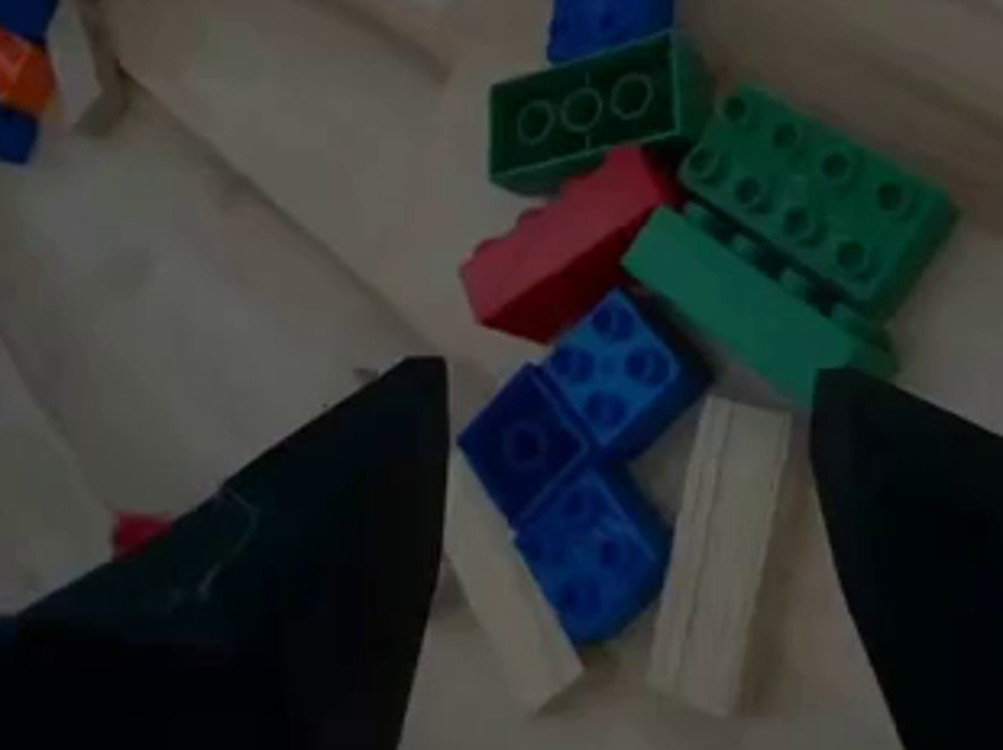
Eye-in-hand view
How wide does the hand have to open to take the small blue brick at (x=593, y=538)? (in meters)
0.034
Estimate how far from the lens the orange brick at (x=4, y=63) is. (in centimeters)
51.4
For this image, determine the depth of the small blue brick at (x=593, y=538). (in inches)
10.6
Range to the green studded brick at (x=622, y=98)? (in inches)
11.8
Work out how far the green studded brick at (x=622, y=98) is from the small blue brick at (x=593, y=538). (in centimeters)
12.0
